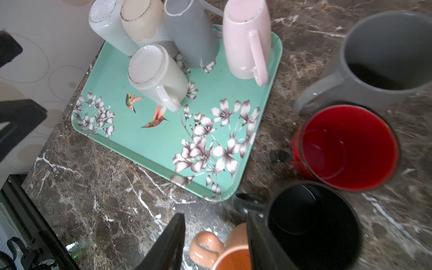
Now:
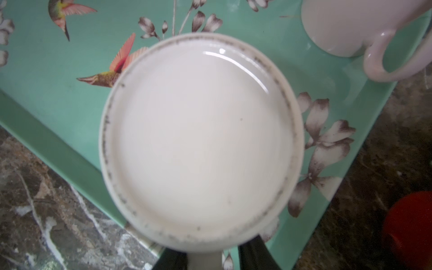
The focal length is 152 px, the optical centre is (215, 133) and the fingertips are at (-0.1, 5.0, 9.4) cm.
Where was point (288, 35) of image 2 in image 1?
[225, 78]
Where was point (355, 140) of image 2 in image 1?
[260, 112]
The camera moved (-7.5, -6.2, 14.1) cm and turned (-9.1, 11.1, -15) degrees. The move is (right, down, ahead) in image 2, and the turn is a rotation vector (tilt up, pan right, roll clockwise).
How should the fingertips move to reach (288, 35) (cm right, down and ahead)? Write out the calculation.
Same point in image 1: (225, 78)
Lens distortion: small
With the camera's turn undone = (225, 78) rotated by (9.1, -11.1, 15) degrees = (214, 50)
Disparity in x = 214 − 288 = -74 px
Pixels from centre = 214 − 215 = -1 px
Depth = (focal length × move right − pixels from centre × move ahead) ÷ disparity = (152 × (-7.5) − (-1) × 14.1) ÷ (-74) = (-1140 − (-14.1)) ÷ (-74) = -1125.9 ÷ (-74) = 15.2 cm
Right of the camera ≈ 7.4 cm
Down from the camera ≈ -9.2 cm
From the fingertips = (right, down, depth) − fingertips = (7.4, -9.2, 15.2) − (-0.1, 5.0, 9.4) = (7.5, -14.2, 5.8) cm
Would the fingertips close on that exact spot? no
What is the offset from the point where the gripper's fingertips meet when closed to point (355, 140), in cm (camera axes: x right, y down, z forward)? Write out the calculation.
Same point in image 1: (260, 112)
Lens distortion: small
With the camera's turn undone = (260, 112) rotated by (9.1, -11.1, 15) degrees = (237, 97)
Disparity in x = 237 − 355 = -118 px
Pixels from centre = 237 − 215 = 22 px
Depth = (focal length × move right − pixels from centre × move ahead) ÷ disparity = (152 × (-7.5) − 22 × 14.1) ÷ (-118) = (-1140 − 310.2) ÷ (-118) = -1450.2 ÷ (-118) = 12.3 cm
Right of the camera = (x − centre x) × depth ÷ focal length = (355 − 215) × 12.3 ÷ 152 = 11.3 cm
Down from the camera = (y − centre y) × depth ÷ focal length = (140 − 133) × 12.3 ÷ 152 = 0.6 cm
From the fingertips = (right, down, depth) − fingertips = (11.3, 0.6, 12.3) − (-0.1, 5.0, 9.4) = (11.4, -4.4, 2.9) cm
Would the fingertips close on that exact spot? no
